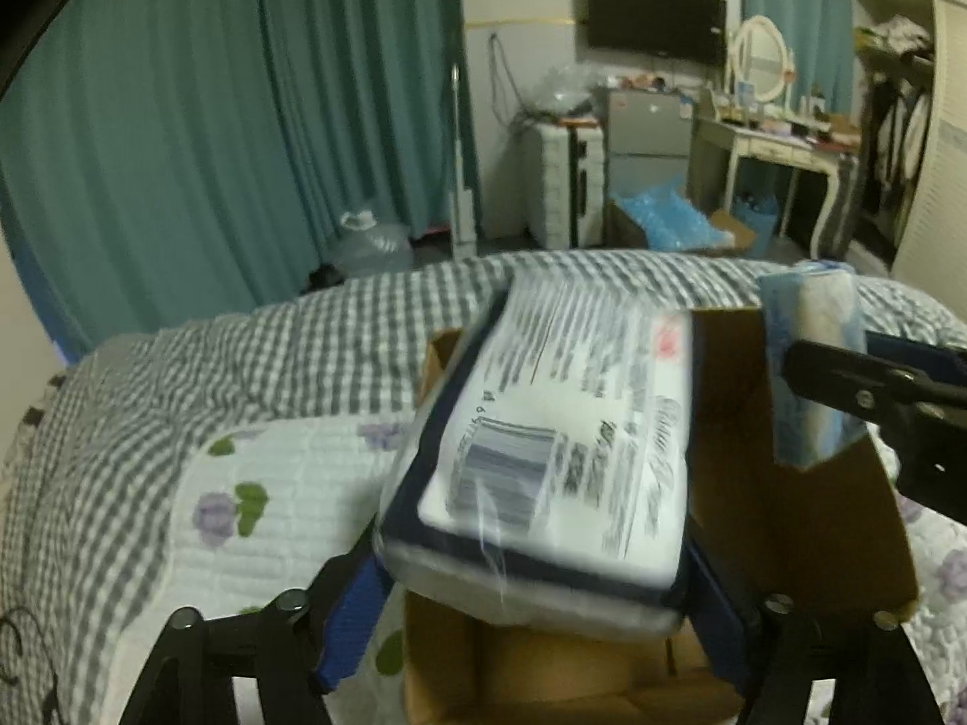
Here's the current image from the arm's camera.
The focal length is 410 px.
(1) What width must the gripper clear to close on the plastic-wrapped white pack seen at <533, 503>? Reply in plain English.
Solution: Best guess: 7.6 centimeters.
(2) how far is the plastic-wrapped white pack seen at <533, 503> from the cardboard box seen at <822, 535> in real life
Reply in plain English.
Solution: Just about 19.8 centimeters.
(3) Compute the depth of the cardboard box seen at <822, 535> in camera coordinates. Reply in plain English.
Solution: 18.6 centimeters.
